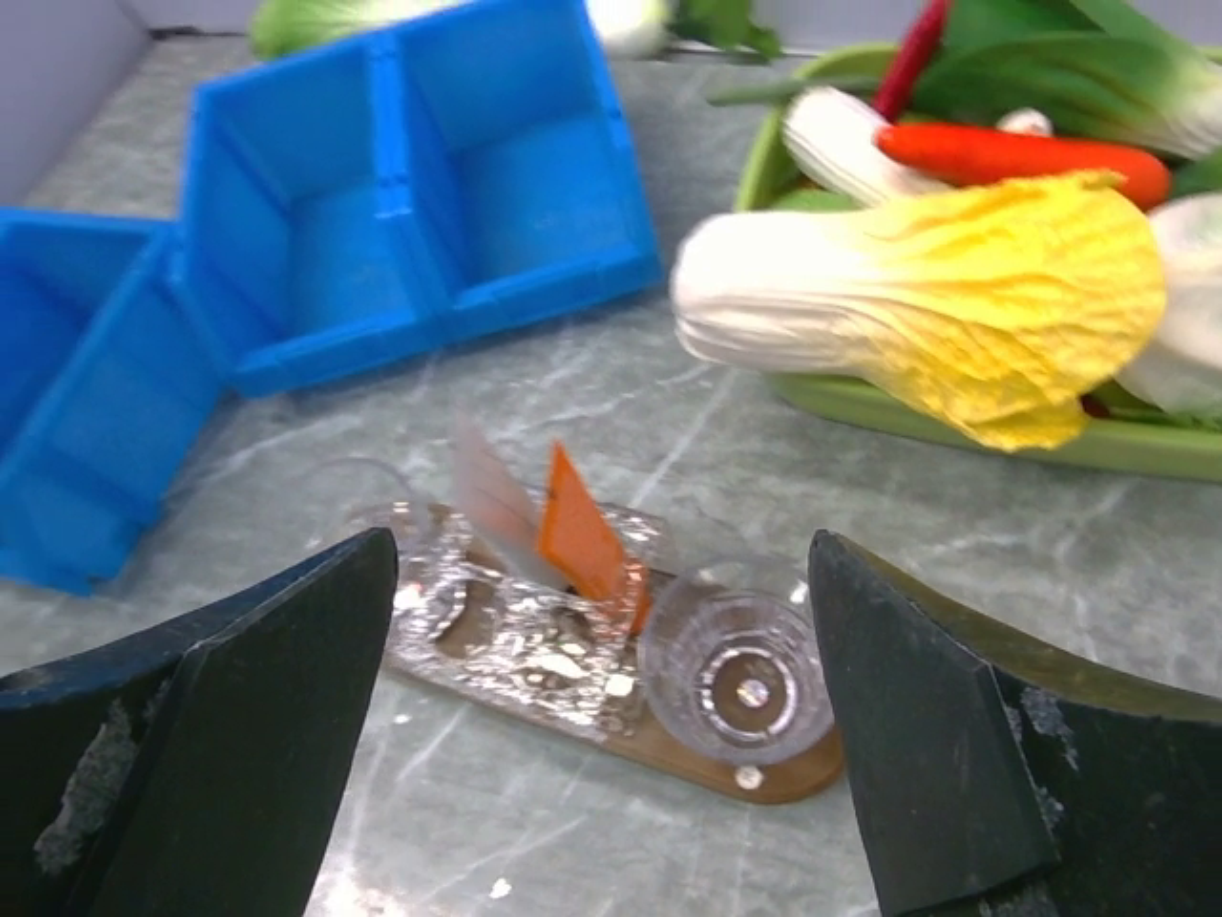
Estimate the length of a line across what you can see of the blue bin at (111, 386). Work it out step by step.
Physical size ≈ 24.2 cm
Opposite edges: (111, 218), (111, 575)
Size in the image = 575 − 218 = 357 px
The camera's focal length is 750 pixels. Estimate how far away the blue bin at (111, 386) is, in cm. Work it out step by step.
Distance from the camera = focal length × physical size ÷ size in the image = 750 × 24.2 ÷ 357 = 50.8 cm
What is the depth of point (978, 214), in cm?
31.3
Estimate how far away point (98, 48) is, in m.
0.808
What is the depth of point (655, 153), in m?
0.607
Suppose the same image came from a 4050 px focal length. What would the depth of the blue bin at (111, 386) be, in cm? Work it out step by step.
Distance from the camera = focal length × physical size ÷ size in the image = 4050 × 24.2 ÷ 357 = 274.5 cm
